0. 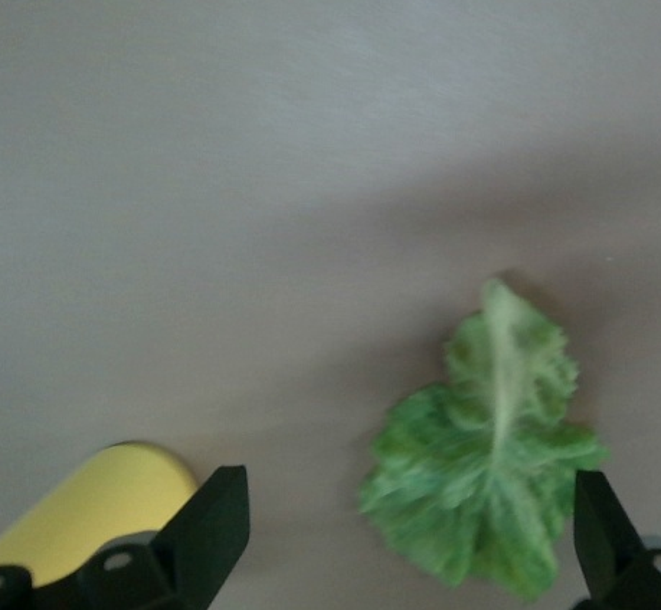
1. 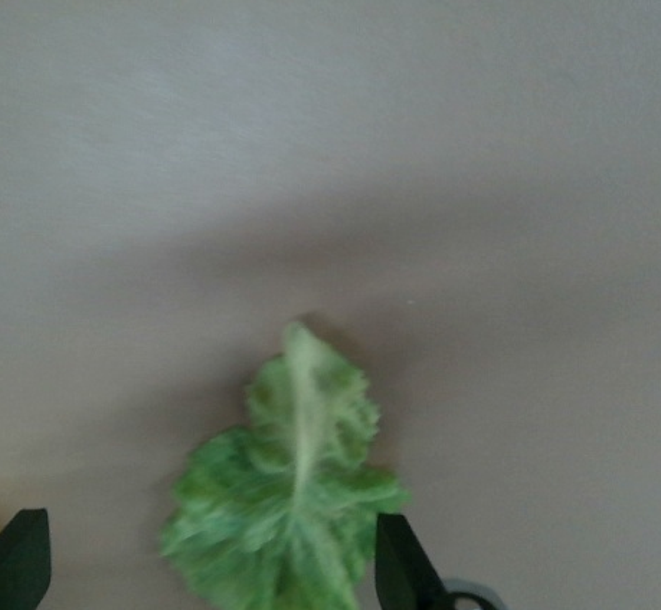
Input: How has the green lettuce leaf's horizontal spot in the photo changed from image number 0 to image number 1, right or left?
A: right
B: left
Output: B
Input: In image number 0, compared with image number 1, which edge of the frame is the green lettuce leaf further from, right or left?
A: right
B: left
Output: B
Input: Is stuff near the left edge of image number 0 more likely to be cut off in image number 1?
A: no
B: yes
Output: B
